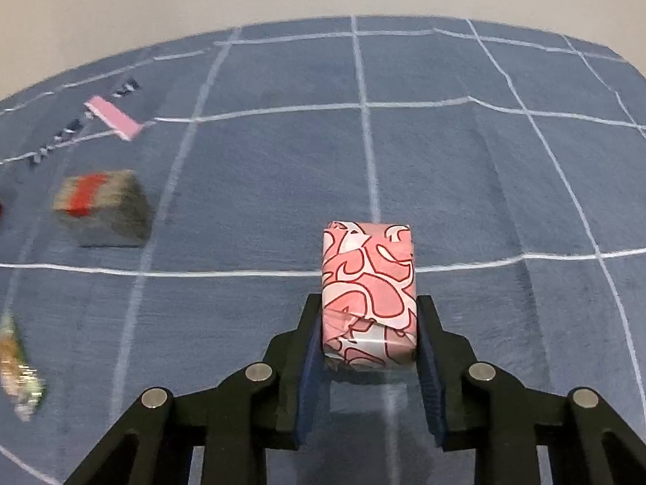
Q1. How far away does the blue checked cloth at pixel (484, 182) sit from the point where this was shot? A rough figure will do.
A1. Roughly 19 centimeters.

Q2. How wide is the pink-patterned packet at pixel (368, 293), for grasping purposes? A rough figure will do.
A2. Roughly 3 centimeters.

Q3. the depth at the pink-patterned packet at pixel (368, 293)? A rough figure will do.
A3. Roughly 11 centimeters.

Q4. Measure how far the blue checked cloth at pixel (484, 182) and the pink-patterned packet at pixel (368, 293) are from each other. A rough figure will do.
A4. Roughly 12 centimeters.

